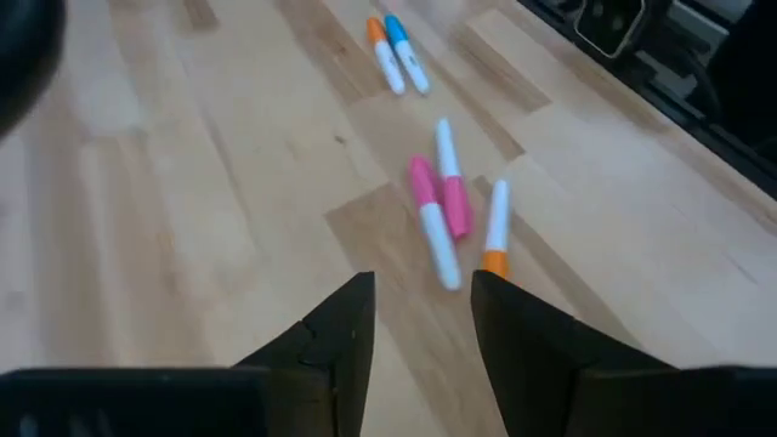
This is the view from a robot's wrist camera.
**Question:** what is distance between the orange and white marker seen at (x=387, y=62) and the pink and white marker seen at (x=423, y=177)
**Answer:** About 0.112 m.

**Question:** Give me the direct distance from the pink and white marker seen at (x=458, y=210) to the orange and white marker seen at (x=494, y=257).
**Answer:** About 0.035 m.

